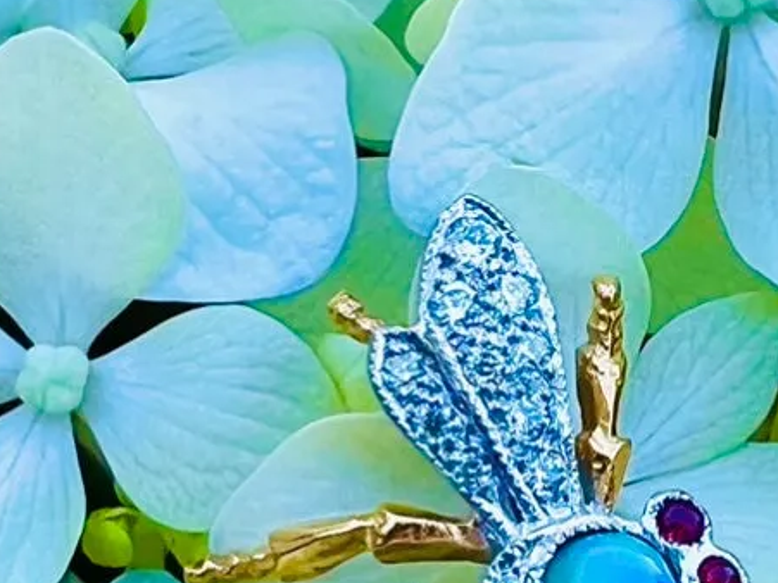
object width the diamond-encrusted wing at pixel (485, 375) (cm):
0.8
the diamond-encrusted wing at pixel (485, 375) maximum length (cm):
1.3
